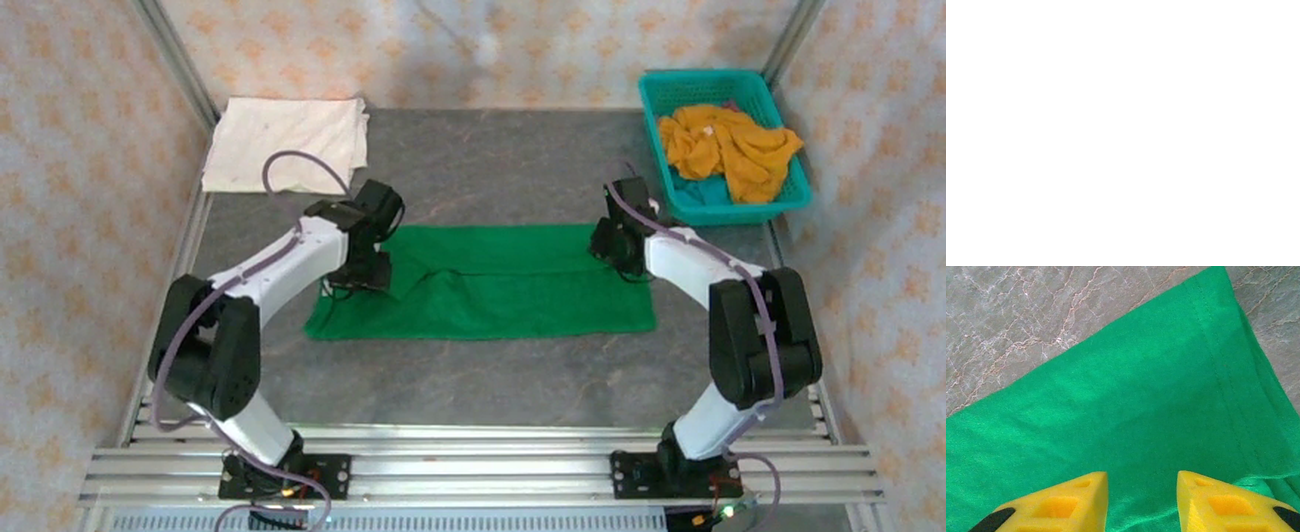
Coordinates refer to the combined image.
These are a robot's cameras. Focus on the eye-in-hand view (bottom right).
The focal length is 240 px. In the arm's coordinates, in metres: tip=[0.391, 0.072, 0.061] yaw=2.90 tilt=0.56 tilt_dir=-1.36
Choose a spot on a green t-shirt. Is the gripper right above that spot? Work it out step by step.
Green t-shirt: pixel (1145, 402)
Spot straight below the gripper: (1161, 459)
Gap right in the image ≈ -0.010 m
Gap up in the image ≈ 0.032 m
Image right, in the arm's axes = (cos(yaw), sin(yaw)) = (cos(2.90), sin(2.90)) = (-0.971, 0.239)
Image up, in the arm's axes = (-sin(yaw), cos(yaw)) = (-0.239, -0.971)
Move = gap right × image right + gap up × image up = -0.010 × (-0.971, 0.239) + 0.032 × (-0.239, -0.971) = (0.002, -0.033) m
Goal = tip + move = (0.391, 0.072) + (0.002, -0.033) = (0.393, 0.039) m
Distance to move = √(0.002² + (-0.033)²) = 0.033 m
Lined up (within 0.02 m)? 0.033 ≥ 0.02, so no
